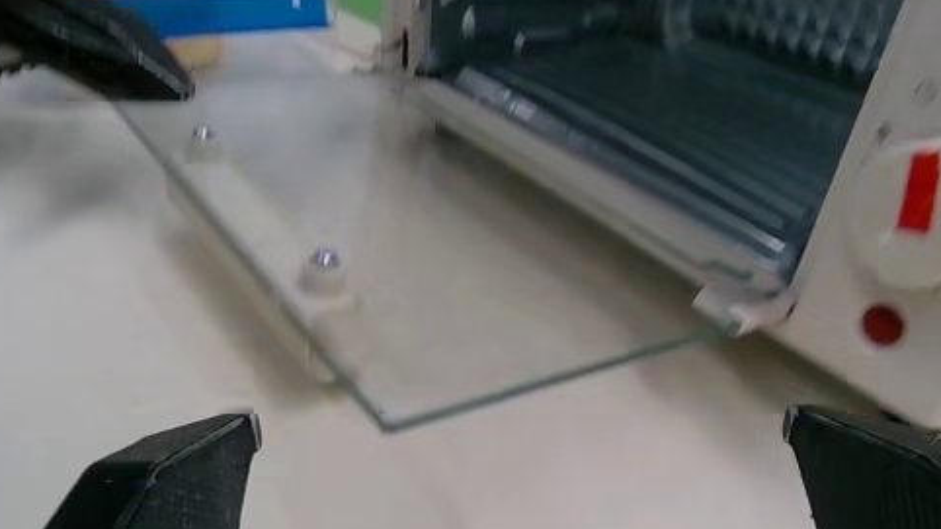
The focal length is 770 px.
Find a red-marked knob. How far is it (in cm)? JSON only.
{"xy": [926, 209], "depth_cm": 20.7}
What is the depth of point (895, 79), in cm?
21.4
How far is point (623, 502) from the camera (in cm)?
21.6
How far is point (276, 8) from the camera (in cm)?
42.9
